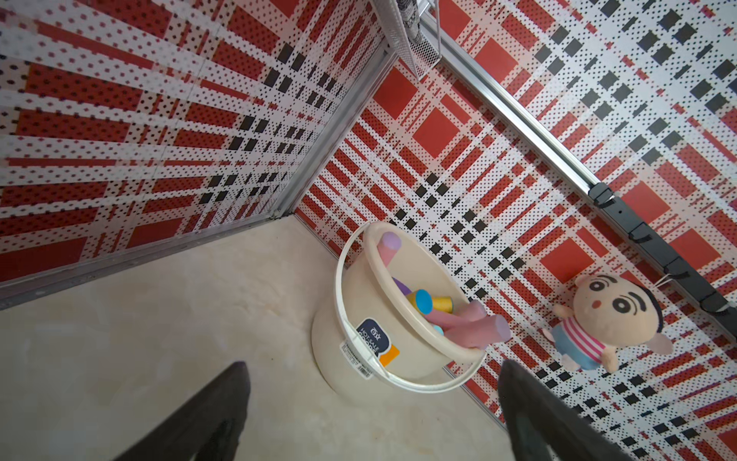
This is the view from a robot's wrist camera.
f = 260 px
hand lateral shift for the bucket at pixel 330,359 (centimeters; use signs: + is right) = -5.5
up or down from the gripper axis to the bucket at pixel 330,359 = down
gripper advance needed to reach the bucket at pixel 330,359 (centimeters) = 16.7
